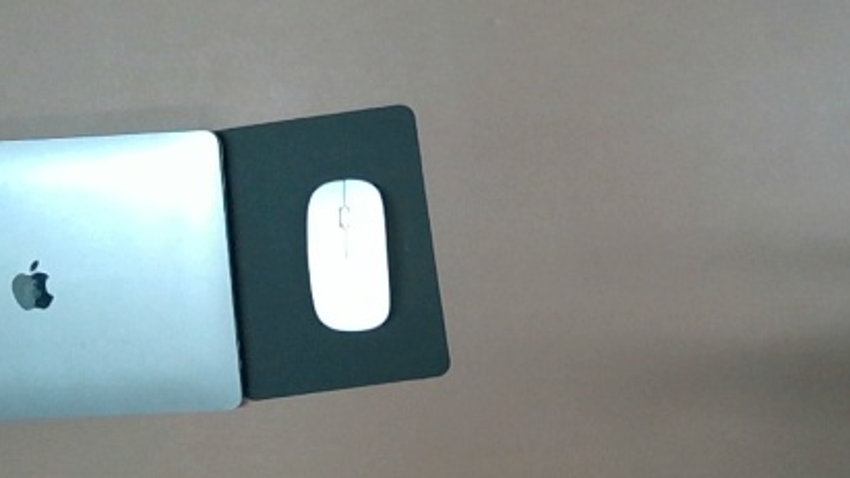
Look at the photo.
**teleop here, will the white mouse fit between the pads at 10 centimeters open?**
yes

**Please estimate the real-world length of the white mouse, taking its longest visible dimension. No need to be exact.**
11 centimeters

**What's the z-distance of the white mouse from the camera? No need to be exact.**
60 centimeters

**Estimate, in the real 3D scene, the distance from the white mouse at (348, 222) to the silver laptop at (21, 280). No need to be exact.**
25 centimeters

